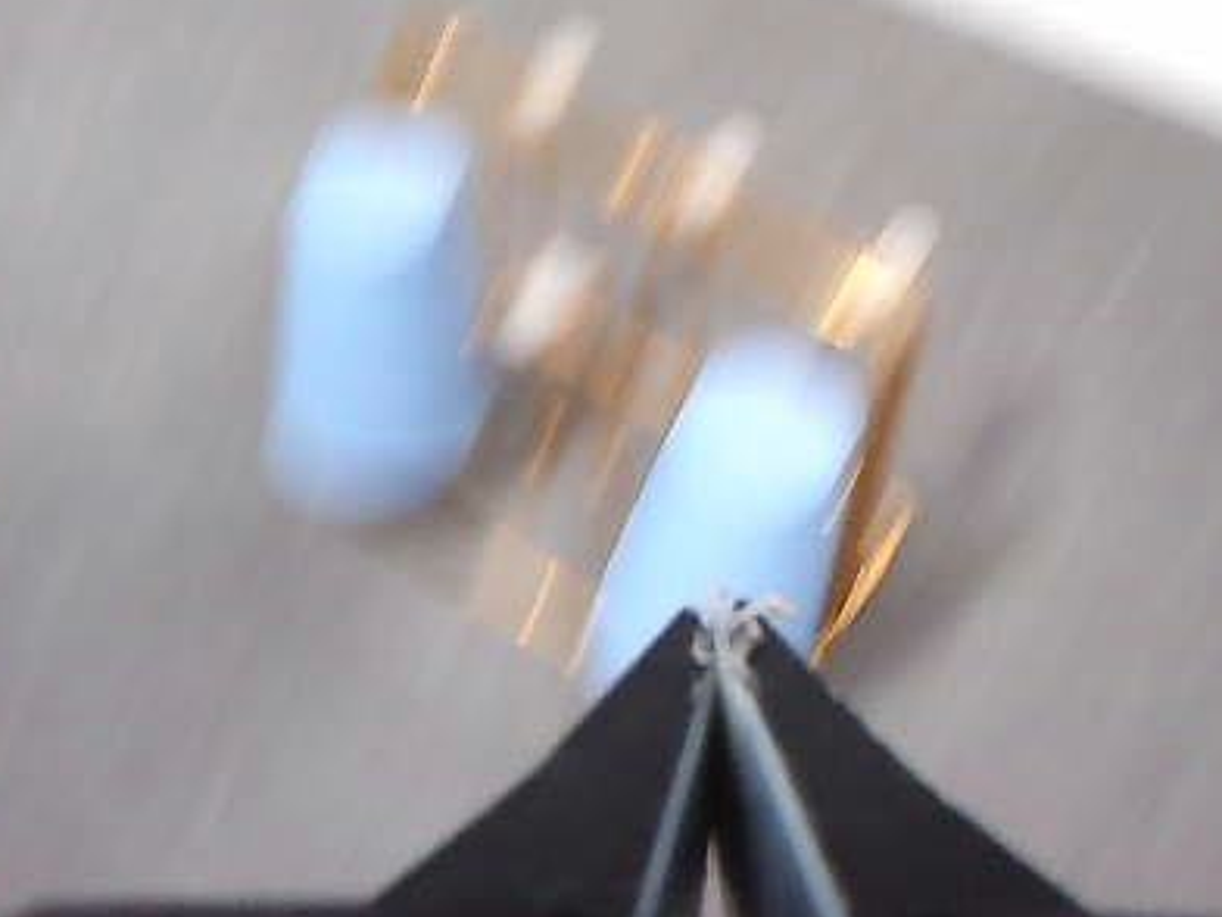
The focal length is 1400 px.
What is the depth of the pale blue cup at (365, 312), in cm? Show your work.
Actual size ≈ 7.0 cm
Opposite edges: (279, 306), (472, 320)
Apparent size = √((472 - 279)² + (320 - 306)²) = 194 px
Distance from the camera = focal length × actual size / apparent size = 1400 × 7.0 / 194 = 50.5 cm
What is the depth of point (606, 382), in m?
0.633
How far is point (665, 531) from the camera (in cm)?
45.5
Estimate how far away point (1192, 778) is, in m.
0.533
